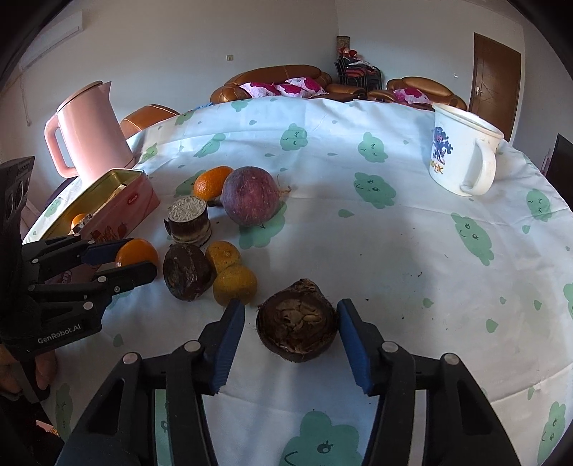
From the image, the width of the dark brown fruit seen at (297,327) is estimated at 40 mm.
